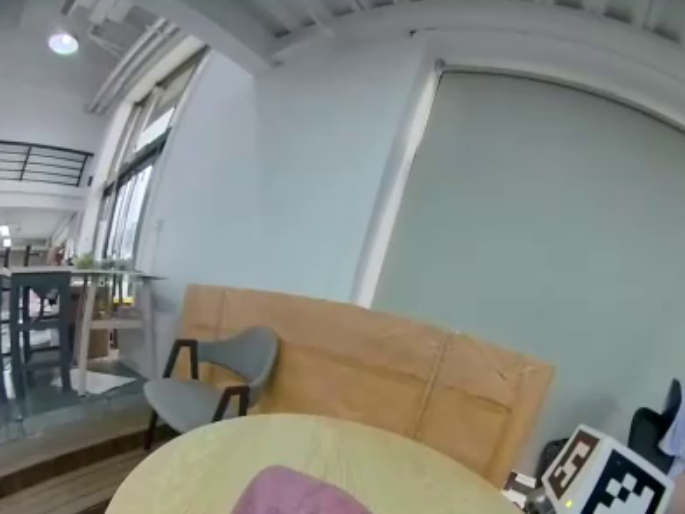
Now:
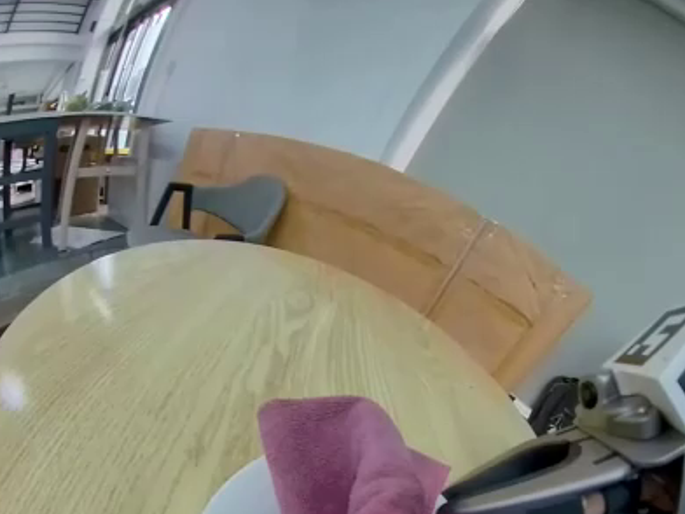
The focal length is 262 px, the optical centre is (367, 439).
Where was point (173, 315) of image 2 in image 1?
[228, 505]
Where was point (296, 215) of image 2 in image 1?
[289, 359]
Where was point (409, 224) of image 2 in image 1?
[385, 352]
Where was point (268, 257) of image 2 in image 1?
[280, 425]
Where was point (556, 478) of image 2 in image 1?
out of view
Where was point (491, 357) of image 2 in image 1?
[484, 448]
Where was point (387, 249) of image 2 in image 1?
[370, 376]
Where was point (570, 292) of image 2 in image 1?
[535, 371]
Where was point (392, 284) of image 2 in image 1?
[381, 405]
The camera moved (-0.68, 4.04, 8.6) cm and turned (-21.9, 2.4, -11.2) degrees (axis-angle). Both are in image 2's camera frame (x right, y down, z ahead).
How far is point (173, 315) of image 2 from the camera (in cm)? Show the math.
In image 1: (228, 505)
Lens distortion: too large to triangulate
Estimated depth ≈ 17.4 cm
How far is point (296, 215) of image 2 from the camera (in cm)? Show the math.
In image 1: (289, 359)
Lens distortion: too large to triangulate
Estimated depth ≈ 85.1 cm
